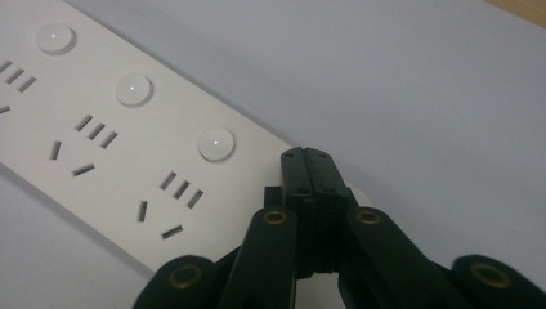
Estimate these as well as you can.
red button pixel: Red button not visible.
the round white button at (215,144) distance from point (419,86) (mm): 126
